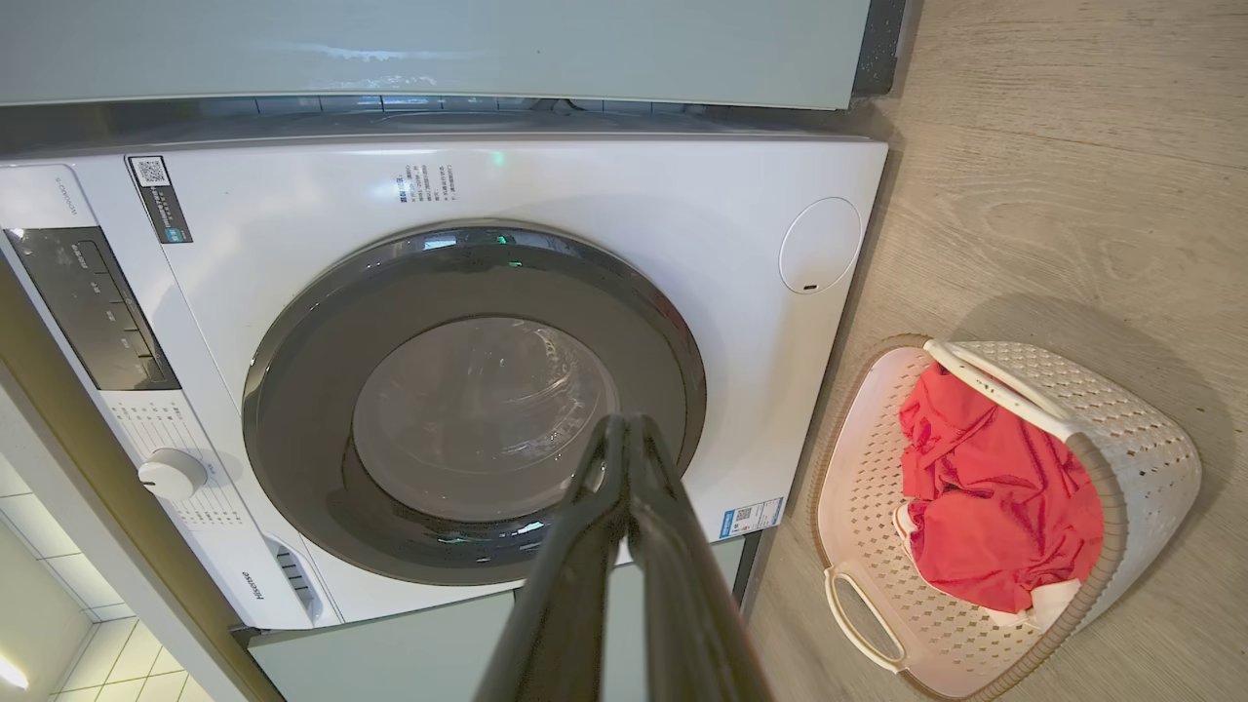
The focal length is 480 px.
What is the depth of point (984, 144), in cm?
44.7
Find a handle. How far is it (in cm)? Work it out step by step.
Pixel: (1011, 391)
Endpoints: (929, 340), (1076, 431)
Size in pixels = √((1076 - 929)² + (431 - 340)²) = 173 px
Actual size ≈ 10.4 cm
Depth = focal length · actual size / size in pixels = 480 · 10.4 / 173 = 28.9 cm
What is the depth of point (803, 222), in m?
0.529
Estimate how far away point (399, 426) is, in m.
0.529
